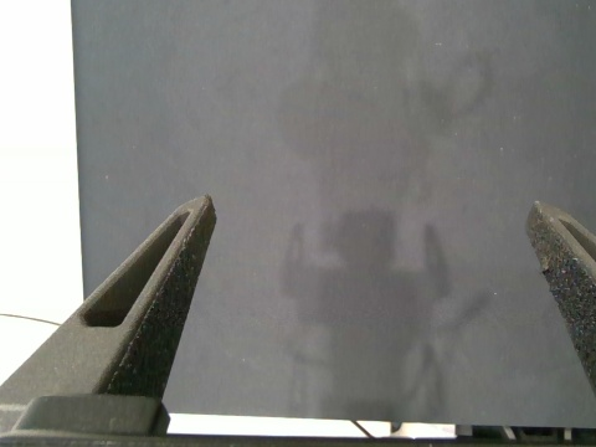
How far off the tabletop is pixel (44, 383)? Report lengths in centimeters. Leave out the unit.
27.2
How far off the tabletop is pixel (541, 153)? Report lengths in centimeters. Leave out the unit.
0.0
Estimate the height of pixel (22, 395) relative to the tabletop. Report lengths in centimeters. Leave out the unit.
27.5
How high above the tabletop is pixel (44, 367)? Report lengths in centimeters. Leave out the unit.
27.0
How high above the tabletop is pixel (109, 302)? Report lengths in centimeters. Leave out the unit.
25.3
